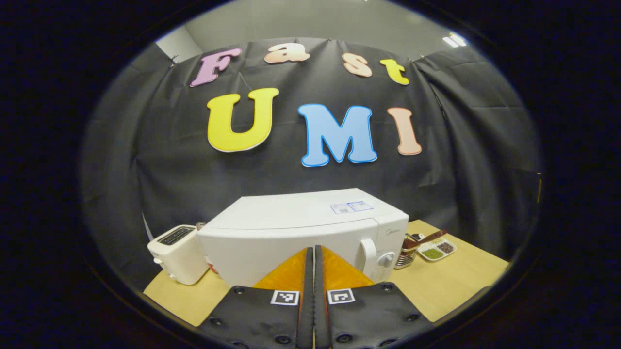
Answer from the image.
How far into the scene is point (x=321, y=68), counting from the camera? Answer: Approximately 25.6 in.
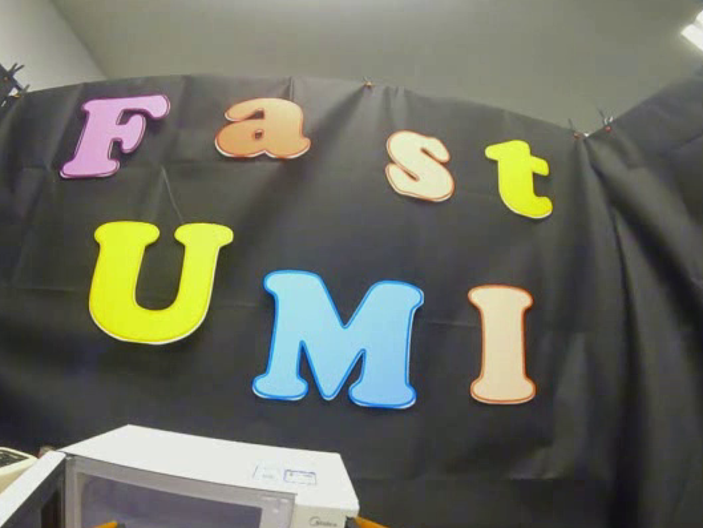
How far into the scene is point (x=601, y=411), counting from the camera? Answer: Approximately 34.6 in.
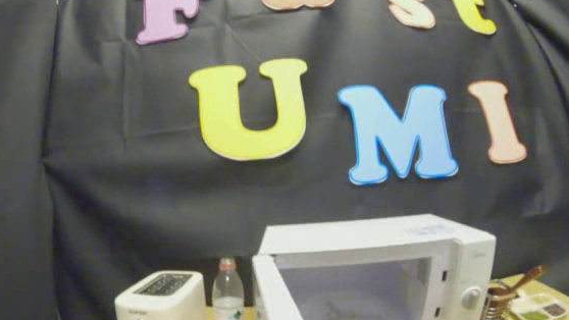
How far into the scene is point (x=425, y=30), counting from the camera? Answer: Approximately 40.5 in.
